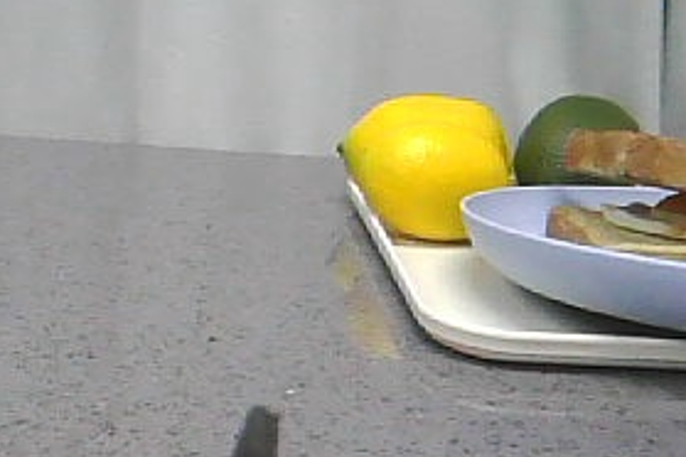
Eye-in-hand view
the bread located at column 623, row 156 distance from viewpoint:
47.7 cm
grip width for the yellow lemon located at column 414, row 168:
7.5 cm
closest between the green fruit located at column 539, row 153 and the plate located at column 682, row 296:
The plate
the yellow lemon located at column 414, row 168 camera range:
57.4 cm
